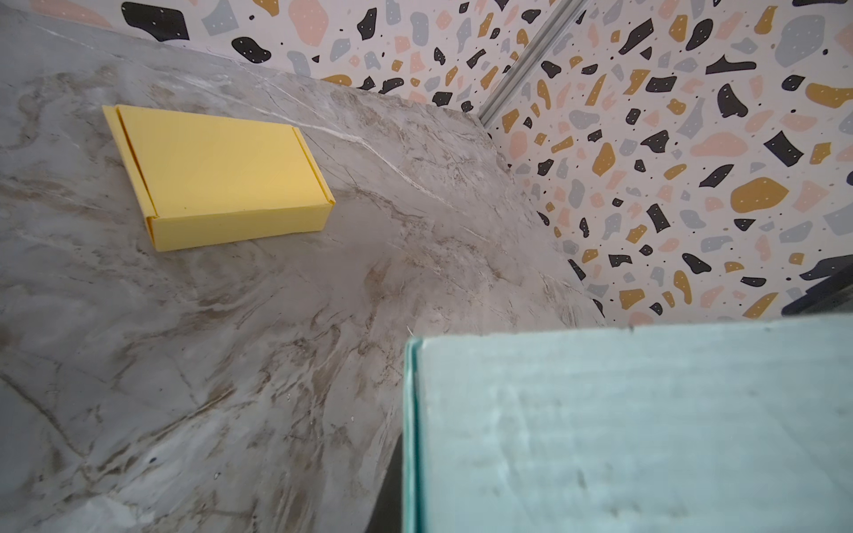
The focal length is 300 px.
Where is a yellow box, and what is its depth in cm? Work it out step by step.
Pixel: (226, 178)
Endpoints: (213, 116), (230, 241)
Size in the image = sqrt((230 - 213)^2 + (241 - 116)^2) = 126 px
Actual size: about 11.1 cm
Distance = focal length * actual size / size in the image = 300 * 11.1 / 126 = 26.4 cm
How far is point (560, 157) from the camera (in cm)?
71.7
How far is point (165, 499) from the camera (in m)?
0.19
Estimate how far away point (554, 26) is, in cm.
64.8
